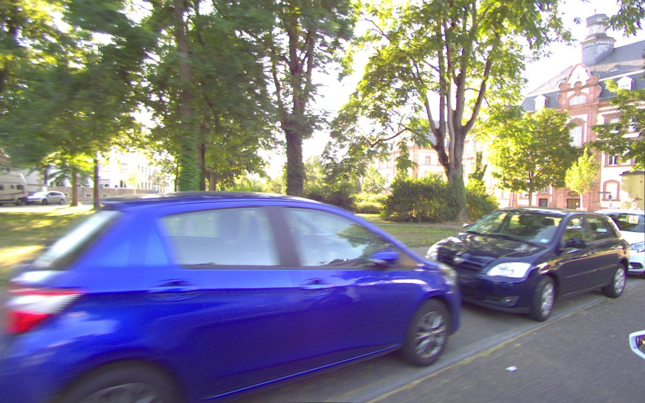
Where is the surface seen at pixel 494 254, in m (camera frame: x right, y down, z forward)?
(2.33, 0.67, 4.55)

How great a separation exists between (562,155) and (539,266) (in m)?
33.3

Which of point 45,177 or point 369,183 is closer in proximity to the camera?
point 45,177

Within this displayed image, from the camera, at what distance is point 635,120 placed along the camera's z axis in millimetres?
14894

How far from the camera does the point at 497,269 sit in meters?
4.43

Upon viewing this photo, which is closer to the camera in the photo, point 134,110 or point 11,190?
point 134,110

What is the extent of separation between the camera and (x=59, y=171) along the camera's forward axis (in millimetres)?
13407

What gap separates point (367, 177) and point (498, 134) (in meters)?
56.8

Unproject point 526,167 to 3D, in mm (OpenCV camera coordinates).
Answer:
(19583, -3453, 32091)

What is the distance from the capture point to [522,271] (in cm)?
422

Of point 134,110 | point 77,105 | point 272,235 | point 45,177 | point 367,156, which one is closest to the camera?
point 272,235

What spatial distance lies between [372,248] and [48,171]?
1535cm

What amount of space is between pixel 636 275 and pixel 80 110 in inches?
489

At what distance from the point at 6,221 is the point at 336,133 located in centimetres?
1568

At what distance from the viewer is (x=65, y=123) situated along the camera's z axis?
682cm

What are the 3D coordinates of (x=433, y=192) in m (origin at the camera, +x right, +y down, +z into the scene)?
(6.20, -0.61, 18.84)

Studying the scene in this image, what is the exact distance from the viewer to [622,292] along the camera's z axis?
6.02 metres

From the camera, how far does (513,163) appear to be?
119 ft

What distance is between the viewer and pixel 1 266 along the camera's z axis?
5.24 m

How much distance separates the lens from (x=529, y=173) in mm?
34466

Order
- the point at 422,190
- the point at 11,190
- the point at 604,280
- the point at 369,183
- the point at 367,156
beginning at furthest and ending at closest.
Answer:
the point at 369,183 > the point at 11,190 > the point at 367,156 > the point at 422,190 > the point at 604,280

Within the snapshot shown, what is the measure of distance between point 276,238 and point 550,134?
121 ft
